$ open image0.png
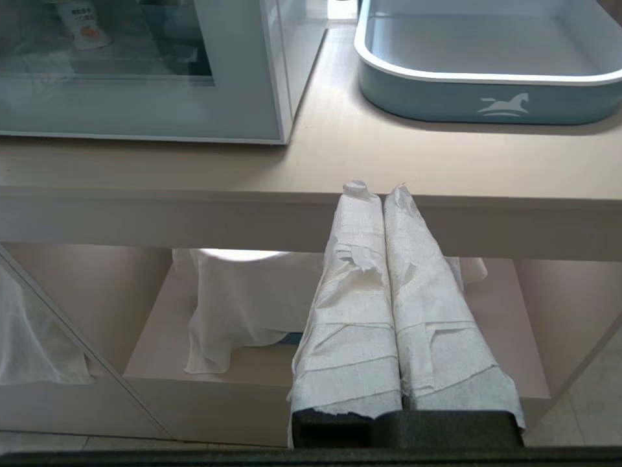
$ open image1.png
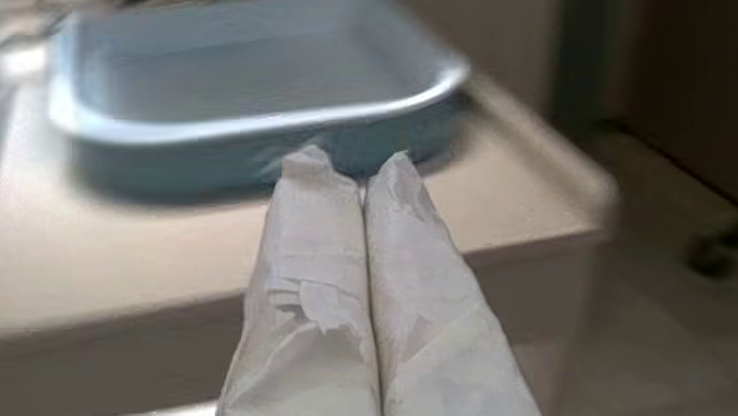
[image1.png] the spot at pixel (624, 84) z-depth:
260.9 centimetres
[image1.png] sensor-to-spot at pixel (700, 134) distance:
247.4 centimetres
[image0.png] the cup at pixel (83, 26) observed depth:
40.7 centimetres
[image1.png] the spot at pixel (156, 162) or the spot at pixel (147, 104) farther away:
the spot at pixel (147, 104)
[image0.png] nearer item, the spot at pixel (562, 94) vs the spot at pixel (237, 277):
the spot at pixel (562, 94)
